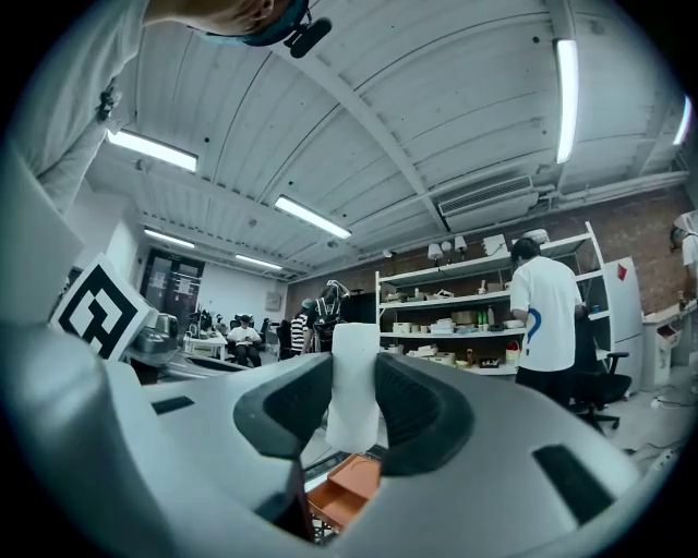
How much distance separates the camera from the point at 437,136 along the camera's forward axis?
125.3cm

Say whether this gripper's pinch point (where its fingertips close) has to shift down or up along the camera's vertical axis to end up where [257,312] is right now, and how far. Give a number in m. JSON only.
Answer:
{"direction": "down", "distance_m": 1.344}

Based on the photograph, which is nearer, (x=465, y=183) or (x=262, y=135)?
(x=262, y=135)

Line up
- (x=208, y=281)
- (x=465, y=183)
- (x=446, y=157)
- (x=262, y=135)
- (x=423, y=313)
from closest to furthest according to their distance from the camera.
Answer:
(x=262, y=135)
(x=446, y=157)
(x=465, y=183)
(x=423, y=313)
(x=208, y=281)

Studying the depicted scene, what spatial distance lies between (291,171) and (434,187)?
1867 millimetres

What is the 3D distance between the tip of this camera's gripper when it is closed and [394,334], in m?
2.326

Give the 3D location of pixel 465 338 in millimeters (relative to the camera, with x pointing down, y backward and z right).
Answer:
(948, -1935, 1556)

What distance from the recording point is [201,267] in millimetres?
3942

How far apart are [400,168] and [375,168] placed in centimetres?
34.3

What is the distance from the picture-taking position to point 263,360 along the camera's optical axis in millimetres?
3546

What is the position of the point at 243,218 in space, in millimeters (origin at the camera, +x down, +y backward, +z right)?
(-983, -2650, -2064)

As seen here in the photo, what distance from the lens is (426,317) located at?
8.021ft

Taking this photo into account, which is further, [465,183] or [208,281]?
[208,281]

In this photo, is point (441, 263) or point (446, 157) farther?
point (441, 263)

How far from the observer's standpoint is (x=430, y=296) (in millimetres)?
2014

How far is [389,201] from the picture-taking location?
2.270m

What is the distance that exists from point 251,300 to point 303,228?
11.985 ft

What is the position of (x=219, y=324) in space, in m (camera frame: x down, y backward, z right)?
(1.469, -3.630, -3.681)

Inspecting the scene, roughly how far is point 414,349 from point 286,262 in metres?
3.903

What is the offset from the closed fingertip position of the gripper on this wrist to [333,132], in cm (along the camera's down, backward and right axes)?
(-141.6, -121.1, -19.7)

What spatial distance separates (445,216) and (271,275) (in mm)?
5275

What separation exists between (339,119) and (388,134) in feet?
1.583

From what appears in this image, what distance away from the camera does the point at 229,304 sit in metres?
4.396

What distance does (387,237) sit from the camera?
10.769ft

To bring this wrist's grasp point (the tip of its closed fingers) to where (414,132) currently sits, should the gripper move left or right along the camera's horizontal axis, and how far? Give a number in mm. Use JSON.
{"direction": "right", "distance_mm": 604}

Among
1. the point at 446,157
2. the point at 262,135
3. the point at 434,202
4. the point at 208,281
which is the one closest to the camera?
the point at 262,135

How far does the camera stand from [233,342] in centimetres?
258.1
